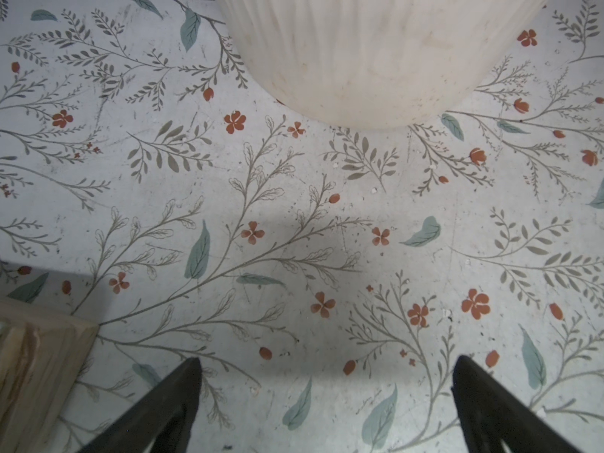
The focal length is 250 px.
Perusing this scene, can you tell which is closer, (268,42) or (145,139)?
(268,42)

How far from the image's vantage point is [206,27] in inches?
8.36

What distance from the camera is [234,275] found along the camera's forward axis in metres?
0.165

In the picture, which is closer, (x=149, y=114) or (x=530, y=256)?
(x=530, y=256)

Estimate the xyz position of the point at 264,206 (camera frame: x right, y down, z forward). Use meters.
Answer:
(-0.024, -0.012, 0.173)

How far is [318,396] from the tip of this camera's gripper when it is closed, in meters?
0.063

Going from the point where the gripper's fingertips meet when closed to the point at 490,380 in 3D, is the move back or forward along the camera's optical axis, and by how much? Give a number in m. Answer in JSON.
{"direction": "back", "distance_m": 0.021}

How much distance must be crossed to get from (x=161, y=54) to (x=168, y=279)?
165 mm

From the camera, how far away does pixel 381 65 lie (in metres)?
0.122

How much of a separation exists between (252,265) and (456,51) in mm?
154

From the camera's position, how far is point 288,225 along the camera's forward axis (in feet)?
0.552

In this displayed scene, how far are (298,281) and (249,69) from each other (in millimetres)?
148

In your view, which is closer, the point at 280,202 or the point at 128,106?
the point at 280,202

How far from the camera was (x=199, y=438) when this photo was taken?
146 millimetres

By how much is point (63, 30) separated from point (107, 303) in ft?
0.697

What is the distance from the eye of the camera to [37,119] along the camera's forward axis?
205 mm

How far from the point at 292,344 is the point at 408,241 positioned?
0.304 feet

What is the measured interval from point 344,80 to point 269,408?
6.88 inches

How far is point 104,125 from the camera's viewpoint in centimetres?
19.9

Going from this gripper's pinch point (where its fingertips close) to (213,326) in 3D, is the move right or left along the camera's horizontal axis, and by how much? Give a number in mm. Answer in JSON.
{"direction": "left", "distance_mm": 62}

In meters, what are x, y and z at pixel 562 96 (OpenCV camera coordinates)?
(0.191, -0.089, 0.169)

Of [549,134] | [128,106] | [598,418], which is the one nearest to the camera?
[598,418]

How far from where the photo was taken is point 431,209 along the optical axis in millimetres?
161

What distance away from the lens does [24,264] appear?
18.0cm

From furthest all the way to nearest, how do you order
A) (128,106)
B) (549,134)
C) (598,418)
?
(128,106)
(549,134)
(598,418)

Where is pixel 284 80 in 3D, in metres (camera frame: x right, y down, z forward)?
(-0.010, -0.085, 0.160)

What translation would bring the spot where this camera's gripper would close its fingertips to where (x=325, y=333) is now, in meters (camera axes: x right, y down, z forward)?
(0.005, 0.010, 0.056)
